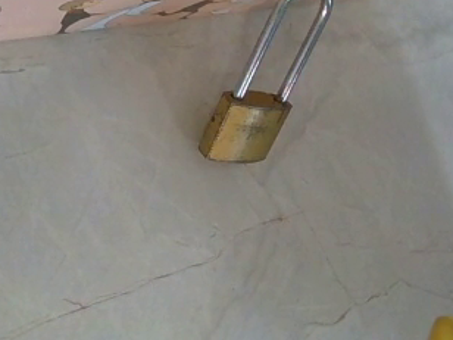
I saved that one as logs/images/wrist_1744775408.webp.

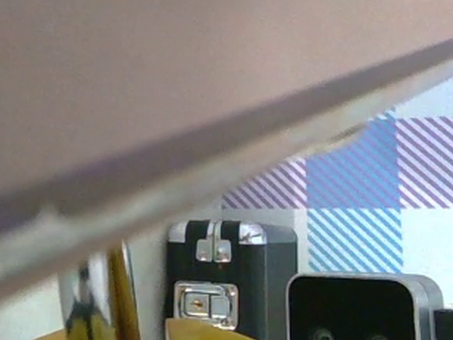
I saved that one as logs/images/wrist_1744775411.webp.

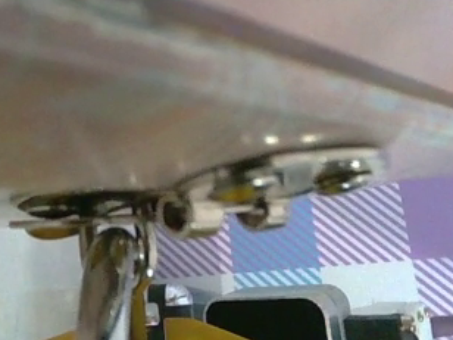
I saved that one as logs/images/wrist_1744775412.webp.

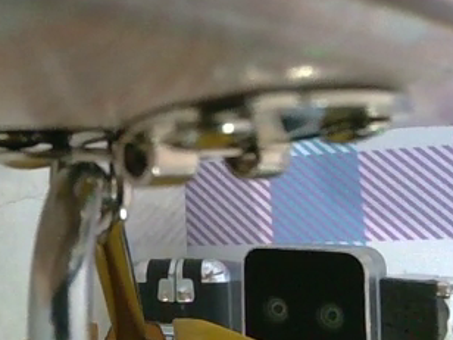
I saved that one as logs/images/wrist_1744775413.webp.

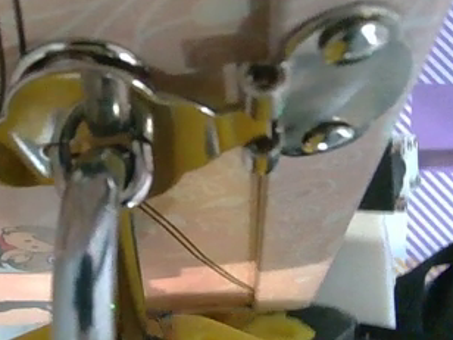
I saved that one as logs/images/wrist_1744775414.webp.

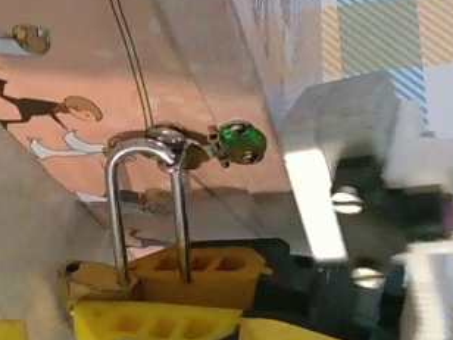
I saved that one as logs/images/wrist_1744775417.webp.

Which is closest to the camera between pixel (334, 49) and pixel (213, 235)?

pixel (213, 235)

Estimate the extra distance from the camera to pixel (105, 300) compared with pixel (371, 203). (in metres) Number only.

0.058

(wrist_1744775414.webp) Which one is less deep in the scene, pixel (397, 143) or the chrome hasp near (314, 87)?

chrome hasp near (314, 87)

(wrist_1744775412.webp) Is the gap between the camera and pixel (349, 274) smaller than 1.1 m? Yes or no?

yes

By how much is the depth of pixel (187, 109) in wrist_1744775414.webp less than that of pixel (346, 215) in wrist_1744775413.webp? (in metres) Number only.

0.539

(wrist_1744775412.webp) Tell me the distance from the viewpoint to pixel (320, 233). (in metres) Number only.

0.625

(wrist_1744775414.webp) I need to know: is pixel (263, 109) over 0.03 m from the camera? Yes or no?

yes

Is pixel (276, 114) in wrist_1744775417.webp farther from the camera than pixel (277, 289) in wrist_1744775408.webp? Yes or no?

no

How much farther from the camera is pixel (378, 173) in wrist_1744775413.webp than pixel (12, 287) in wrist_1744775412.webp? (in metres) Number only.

0.327

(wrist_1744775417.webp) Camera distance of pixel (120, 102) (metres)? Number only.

0.156

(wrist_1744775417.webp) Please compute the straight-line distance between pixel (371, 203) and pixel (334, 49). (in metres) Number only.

0.622

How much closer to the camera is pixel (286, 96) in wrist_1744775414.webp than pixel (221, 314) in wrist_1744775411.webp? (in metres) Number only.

0.302

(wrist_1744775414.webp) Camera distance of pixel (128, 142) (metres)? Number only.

0.062

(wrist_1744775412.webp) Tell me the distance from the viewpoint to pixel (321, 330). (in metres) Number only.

0.185

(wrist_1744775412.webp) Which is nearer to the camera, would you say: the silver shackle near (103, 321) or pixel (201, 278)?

silver shackle near (103, 321)

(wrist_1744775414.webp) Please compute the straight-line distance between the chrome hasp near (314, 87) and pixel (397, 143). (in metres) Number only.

0.143

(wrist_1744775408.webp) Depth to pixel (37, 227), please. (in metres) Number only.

0.178

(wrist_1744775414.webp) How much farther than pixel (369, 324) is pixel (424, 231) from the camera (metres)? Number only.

0.430

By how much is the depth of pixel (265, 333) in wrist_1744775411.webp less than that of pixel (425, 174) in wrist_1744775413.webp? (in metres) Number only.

0.222

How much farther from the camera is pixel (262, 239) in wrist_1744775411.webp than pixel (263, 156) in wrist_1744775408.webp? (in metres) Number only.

0.146

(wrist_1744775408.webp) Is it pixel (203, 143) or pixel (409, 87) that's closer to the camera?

pixel (203, 143)

